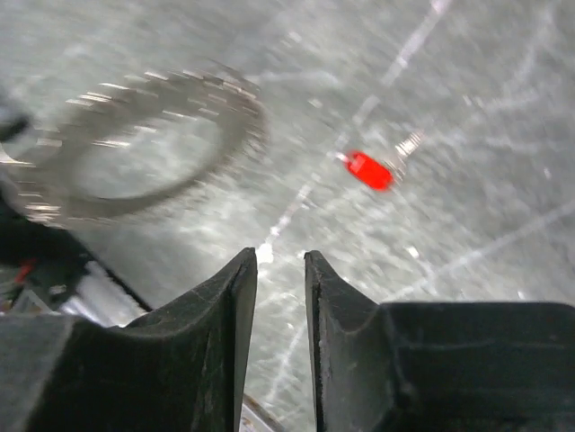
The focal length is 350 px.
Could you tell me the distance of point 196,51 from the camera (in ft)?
1.226

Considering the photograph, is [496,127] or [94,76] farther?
[94,76]

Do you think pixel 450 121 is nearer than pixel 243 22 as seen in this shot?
Yes

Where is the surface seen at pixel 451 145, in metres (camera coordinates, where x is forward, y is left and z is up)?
(0.321, -0.144, 0.062)

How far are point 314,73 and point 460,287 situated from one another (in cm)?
24.6

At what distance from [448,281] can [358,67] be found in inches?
8.60

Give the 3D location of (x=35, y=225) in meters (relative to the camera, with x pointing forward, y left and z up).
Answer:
(0.416, 0.308, -0.014)

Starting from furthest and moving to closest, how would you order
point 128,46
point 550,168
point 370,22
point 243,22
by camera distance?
point 128,46 > point 243,22 > point 370,22 > point 550,168

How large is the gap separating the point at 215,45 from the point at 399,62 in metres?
0.189

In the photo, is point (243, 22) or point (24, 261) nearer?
point (243, 22)

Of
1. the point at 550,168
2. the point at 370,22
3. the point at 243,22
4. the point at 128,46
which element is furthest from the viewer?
the point at 128,46

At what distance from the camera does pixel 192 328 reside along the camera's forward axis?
0.208 ft

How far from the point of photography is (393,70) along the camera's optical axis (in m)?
0.331

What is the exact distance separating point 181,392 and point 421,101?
0.329 m

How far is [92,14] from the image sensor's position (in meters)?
0.401

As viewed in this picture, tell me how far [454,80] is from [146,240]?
0.353m

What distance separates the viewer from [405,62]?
32.8cm

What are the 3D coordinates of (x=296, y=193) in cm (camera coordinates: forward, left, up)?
(35.3, -0.3, 2.0)

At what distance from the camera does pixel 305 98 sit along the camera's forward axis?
0.349m

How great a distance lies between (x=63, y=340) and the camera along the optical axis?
0.033 metres

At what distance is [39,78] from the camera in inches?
16.52

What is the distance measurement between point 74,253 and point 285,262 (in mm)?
254

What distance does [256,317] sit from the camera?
366mm
